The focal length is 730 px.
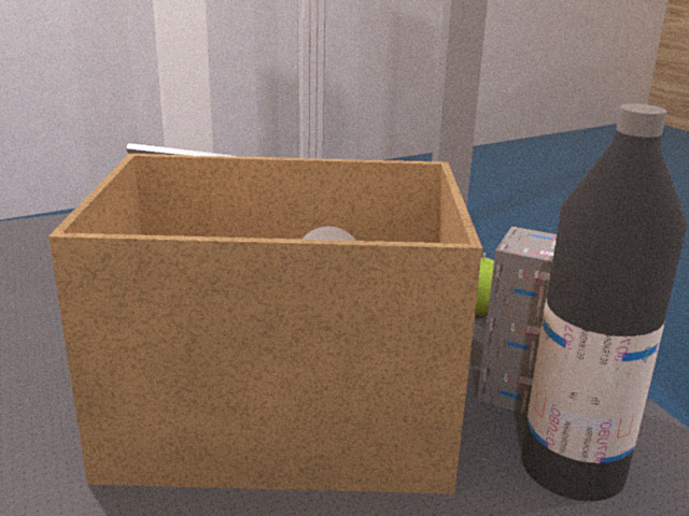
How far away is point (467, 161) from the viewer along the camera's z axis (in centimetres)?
271.2

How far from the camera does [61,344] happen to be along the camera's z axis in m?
0.79

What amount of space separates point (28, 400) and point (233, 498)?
0.808 ft

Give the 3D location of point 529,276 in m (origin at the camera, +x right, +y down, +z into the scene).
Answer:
(0.162, 0.017, 0.643)

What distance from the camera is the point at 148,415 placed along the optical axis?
1.864ft

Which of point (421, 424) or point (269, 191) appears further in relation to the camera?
point (269, 191)

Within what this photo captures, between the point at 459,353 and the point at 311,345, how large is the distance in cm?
10.9

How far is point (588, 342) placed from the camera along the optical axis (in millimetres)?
539

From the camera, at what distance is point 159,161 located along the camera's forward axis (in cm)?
68.3

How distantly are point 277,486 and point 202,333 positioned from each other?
152mm

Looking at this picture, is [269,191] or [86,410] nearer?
[86,410]

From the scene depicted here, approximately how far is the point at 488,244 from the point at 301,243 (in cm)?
223.7

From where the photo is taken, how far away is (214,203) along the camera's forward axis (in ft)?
2.30

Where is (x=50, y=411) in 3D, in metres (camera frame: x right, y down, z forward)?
(-0.275, 0.143, 0.684)

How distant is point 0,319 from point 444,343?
21.75 inches

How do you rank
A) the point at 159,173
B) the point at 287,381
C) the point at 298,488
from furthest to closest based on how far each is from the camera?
the point at 159,173 > the point at 298,488 > the point at 287,381

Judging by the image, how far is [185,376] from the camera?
1.814ft

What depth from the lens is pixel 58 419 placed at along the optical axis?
0.67m

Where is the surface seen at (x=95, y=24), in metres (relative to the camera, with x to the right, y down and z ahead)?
(-0.915, -0.860, 2.688)

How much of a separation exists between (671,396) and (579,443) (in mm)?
1422

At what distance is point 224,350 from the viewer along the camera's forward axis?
1.782 ft

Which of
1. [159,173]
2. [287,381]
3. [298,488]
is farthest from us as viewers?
[159,173]
